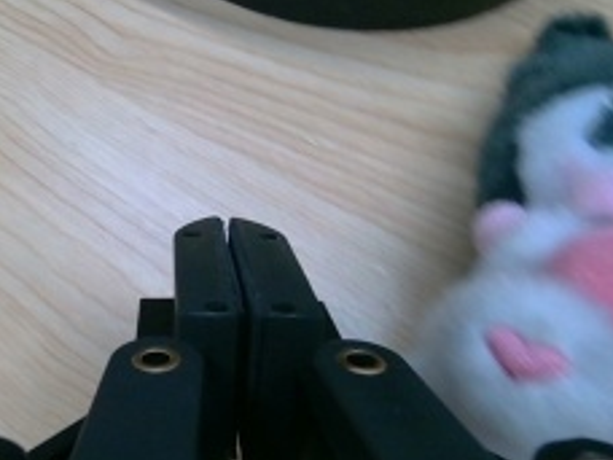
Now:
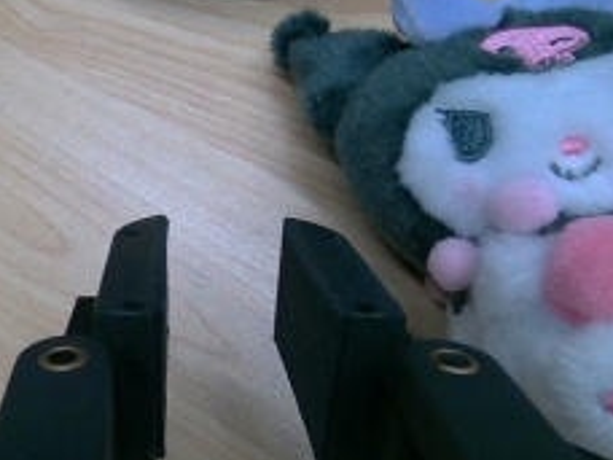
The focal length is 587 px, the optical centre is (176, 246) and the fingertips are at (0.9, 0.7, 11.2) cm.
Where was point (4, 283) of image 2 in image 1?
[84, 360]
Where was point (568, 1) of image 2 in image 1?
out of view
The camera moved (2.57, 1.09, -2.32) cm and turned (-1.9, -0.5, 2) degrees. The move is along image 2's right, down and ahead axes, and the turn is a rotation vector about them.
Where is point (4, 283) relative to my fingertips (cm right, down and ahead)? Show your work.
Same point in image 1: (84, 360)
Lens distortion: small
Corrected for the turn = (84, 360) rotated by (1.9, 0.5, -2) degrees = (93, 343)
Parallax in x = 93 − 4 = 89 px
Pixels from centre = 93 − 176 = -83 px
Depth = (focal length × move right − pixels from centre × move ahead) / parallax = (587 × 2.57 − (-83) × (-2.32)) / 89 = (1508.59 − 192.56) / 89 = 1316.03 / 89 = 14.8 cm
Right of the camera = (x − centre x) × depth / focal length = (4 − 176) × 14.8 / 587 = -4.3 cm
Down from the camera = (y − centre y) × depth / focal length = (283 − 246) × 14.8 / 587 = 0.9 cm
Offset = (right, down, depth) − fingertips = (-4.3, 0.9, 14.8) − (0.9, 0.7, 11.2) = (-5.2, 0.2, 3.6) cm
Between the fingers? no
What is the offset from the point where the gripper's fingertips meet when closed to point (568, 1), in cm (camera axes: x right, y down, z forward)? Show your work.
Same point in image 1: out of view, so can't triangulate
Depth by eye ≈ 12.7 cm
Right of the camera ≈ 8.6 cm
Down from the camera ≈ -5.4 cm
Offset = (right, down, depth) − fingertips = (8.6, -5.4, 12.7) − (0.9, 0.7, 11.2) = (7.7, -6.1, 1.5) cm
Between the fingers? no
